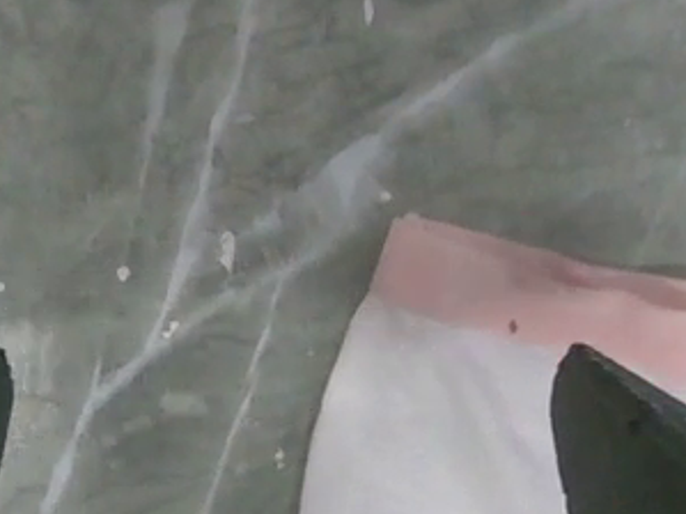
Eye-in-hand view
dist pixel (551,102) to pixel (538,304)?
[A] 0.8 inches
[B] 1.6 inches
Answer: B
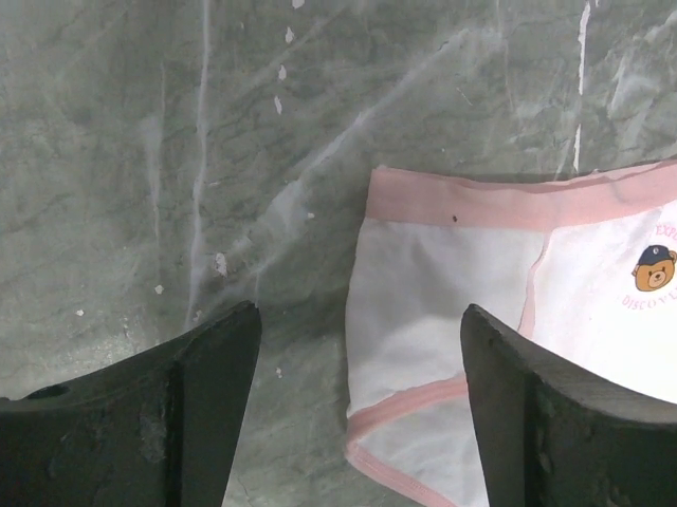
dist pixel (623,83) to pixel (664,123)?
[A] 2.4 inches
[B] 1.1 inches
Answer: B
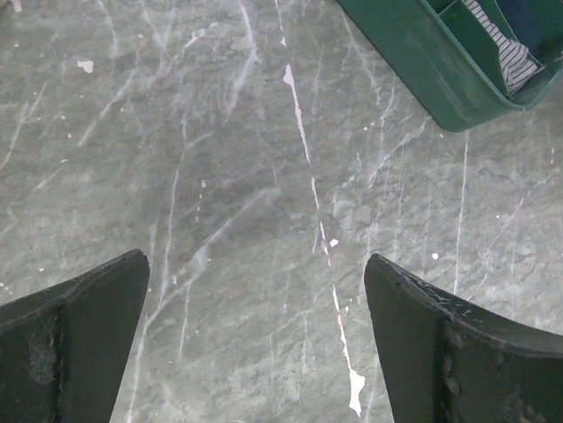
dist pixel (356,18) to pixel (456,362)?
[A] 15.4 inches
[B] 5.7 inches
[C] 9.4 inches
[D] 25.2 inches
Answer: A
